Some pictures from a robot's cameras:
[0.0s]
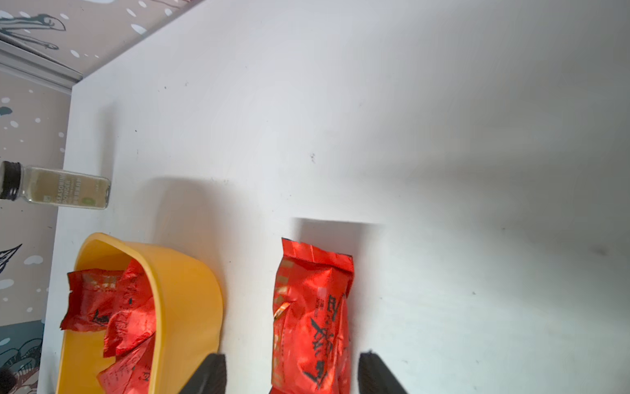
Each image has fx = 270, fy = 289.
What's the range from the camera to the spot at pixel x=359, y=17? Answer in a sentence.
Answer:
It's 19.3 centimeters away.
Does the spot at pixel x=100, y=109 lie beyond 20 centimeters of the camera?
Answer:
Yes.
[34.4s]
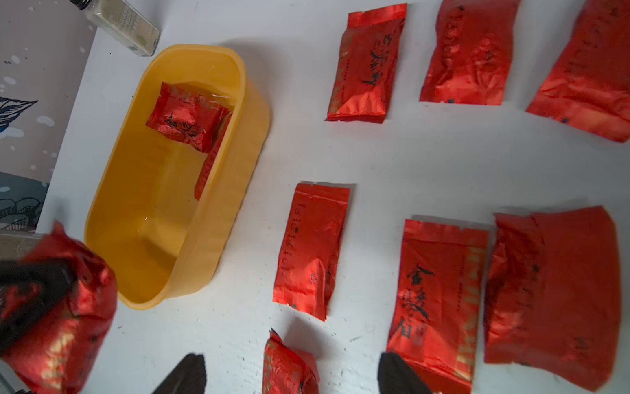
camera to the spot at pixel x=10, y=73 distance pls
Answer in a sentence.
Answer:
I'd say 44.6 centimeters.
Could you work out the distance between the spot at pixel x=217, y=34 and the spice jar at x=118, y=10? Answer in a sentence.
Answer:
They're about 14.1 centimeters apart.
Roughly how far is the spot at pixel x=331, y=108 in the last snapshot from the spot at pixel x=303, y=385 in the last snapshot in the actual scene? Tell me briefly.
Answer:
Somewhere around 21.9 centimeters.
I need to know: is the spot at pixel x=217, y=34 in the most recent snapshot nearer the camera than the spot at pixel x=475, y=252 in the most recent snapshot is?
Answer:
No.
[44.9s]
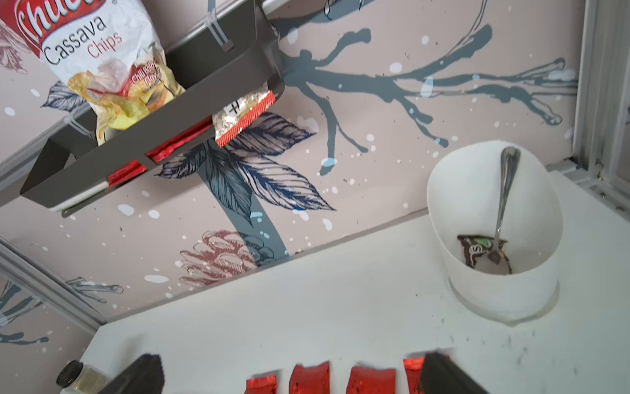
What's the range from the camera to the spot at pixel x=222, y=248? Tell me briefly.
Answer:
Maybe 64.2 centimeters.
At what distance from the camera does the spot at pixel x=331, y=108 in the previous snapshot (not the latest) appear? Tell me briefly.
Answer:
Roughly 26.4 centimeters from the viewpoint.
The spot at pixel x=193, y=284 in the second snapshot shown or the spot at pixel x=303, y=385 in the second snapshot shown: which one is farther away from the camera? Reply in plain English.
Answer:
Farther: the spot at pixel x=193, y=284 in the second snapshot shown
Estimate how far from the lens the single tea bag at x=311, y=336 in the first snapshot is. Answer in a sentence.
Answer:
The single tea bag at x=311, y=336 in the first snapshot sits about 16.0 centimeters away.
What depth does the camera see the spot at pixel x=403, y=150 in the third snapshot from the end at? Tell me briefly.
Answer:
Close to 16.7 centimeters.
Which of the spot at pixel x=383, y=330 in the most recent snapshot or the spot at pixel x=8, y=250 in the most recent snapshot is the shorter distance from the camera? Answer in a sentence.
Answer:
The spot at pixel x=383, y=330 in the most recent snapshot is the nearer one.
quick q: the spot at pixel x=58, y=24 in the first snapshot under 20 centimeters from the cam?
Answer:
No.
